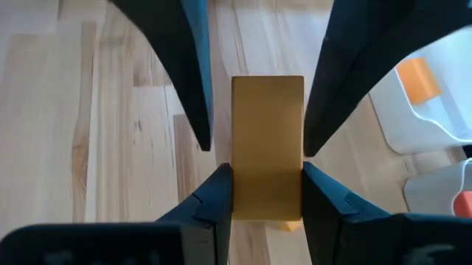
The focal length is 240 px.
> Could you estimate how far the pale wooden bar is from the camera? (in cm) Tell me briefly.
In this image, the depth of the pale wooden bar is roughly 9.6 centimeters.
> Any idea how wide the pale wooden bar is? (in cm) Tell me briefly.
Side to side, the width of the pale wooden bar is about 2.8 centimeters.
